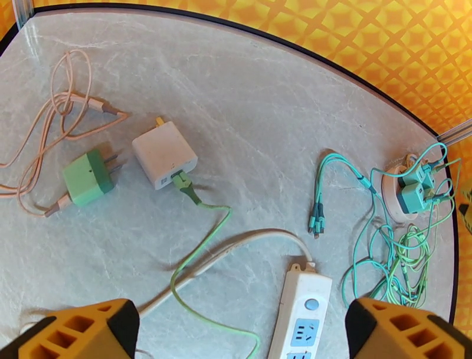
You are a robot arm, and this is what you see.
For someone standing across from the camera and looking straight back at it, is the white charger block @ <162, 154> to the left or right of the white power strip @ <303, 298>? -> Right.
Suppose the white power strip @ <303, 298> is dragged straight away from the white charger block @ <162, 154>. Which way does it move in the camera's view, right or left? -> Right.
